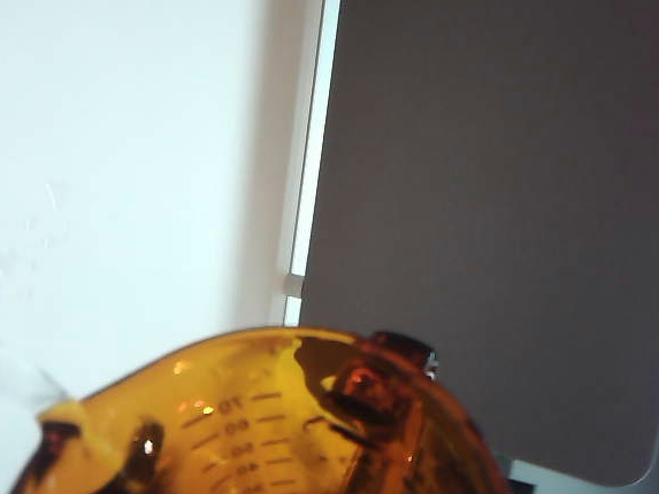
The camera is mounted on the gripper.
Give the 3D distance separating the spot at (491, 137) and the spot at (175, 195). Answer in centimetres. Roughly is fine. Number only.
Answer: 25
What's the distance to the spot at (136, 240) from the camera position in centimetres? Roughly is fine. Number only.
Answer: 32
Please determine whether the spot at (500, 364) is closer to the camera than the spot at (175, 195).
Answer: No.
The spot at (491, 137) or the spot at (163, 199): which one is farther away from the camera?
Answer: spot at (491, 137)
Estimate the distance from the camera to the spot at (642, 202). Answer in centimetres. Roughly is fine. Number only.
Answer: 38
Estimate how far from the lens the spot at (604, 452) is. Answer in centimetres. Roughly is fine. Number only.
Answer: 41
